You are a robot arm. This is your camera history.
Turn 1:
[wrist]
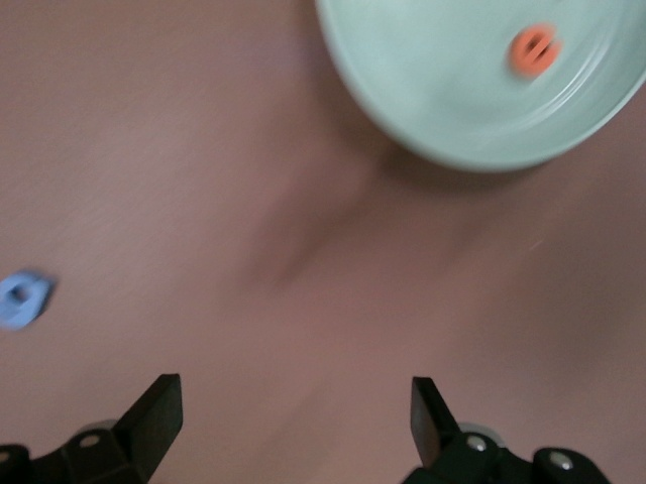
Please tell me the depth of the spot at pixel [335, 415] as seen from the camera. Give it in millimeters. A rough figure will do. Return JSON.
{"estimate_mm": 281}

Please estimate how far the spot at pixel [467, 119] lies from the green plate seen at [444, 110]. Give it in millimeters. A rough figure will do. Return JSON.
{"estimate_mm": 16}

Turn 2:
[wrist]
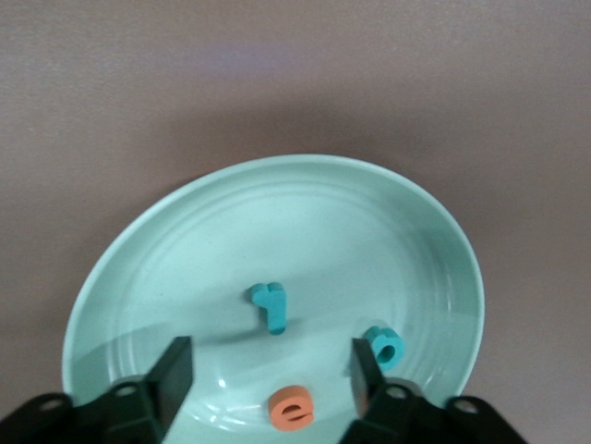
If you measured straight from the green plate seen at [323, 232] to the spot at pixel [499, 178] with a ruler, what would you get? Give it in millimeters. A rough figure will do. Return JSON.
{"estimate_mm": 103}

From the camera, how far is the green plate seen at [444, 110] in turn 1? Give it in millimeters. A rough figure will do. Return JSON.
{"estimate_mm": 225}

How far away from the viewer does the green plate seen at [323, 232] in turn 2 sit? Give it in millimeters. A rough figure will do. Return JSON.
{"estimate_mm": 174}

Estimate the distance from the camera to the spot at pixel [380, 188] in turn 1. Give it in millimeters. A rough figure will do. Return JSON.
{"estimate_mm": 241}

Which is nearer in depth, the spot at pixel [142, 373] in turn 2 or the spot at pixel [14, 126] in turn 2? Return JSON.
{"estimate": "spot at pixel [14, 126] in turn 2"}

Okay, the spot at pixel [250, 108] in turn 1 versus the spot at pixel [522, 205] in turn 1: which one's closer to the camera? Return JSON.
{"estimate": "spot at pixel [250, 108] in turn 1"}

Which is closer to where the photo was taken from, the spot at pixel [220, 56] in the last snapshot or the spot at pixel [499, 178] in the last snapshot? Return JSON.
{"estimate": "spot at pixel [220, 56] in the last snapshot"}

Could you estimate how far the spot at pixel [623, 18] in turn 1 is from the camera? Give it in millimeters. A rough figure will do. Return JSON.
{"estimate_mm": 222}

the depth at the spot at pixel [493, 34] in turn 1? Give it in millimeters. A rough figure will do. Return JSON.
{"estimate_mm": 220}

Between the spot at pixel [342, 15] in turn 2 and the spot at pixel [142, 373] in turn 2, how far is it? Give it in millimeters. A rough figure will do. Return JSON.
{"estimate_mm": 189}

